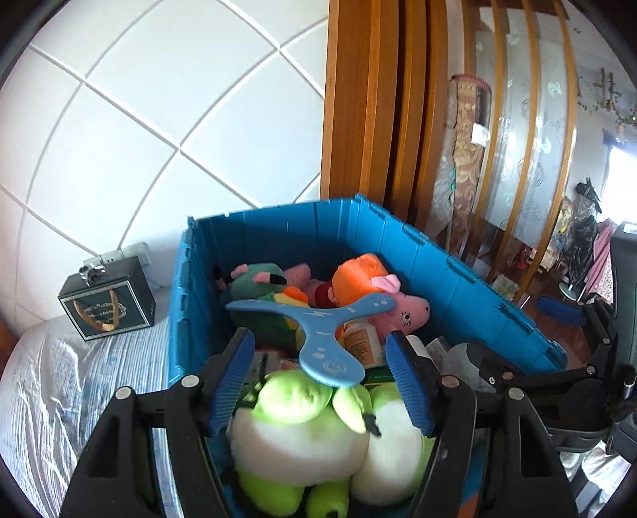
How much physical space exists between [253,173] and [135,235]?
0.441 metres

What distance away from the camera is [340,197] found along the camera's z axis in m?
0.782

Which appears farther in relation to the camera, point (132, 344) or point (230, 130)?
point (230, 130)

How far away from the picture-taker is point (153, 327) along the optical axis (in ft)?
1.848

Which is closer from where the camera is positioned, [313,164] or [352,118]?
[352,118]

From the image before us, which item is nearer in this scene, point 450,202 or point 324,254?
point 324,254

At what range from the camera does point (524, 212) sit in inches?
34.44

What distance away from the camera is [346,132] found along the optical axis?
66.2 centimetres

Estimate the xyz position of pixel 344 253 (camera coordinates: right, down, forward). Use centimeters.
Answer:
(6.8, -4.1, 61.5)

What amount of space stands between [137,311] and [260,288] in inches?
17.55

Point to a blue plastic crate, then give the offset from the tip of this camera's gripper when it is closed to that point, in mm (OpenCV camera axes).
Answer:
(458,275), offset (193, -27, 167)

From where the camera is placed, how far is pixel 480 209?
1075mm

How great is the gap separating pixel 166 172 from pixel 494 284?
61.66 inches

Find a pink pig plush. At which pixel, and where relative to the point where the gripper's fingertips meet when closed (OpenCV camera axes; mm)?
(402, 314), offset (120, 29, 198)

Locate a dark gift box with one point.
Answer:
(107, 307)

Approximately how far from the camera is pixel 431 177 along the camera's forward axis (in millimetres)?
867

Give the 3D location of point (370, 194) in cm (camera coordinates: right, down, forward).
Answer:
(17.5, -25.1, 77.8)

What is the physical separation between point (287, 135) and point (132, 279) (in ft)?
2.063

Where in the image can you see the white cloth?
(59, 390)

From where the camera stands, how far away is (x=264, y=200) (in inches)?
30.96

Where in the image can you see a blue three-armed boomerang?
[318,338]

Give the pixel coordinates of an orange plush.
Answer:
(358, 271)

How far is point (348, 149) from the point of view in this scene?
69.9 cm
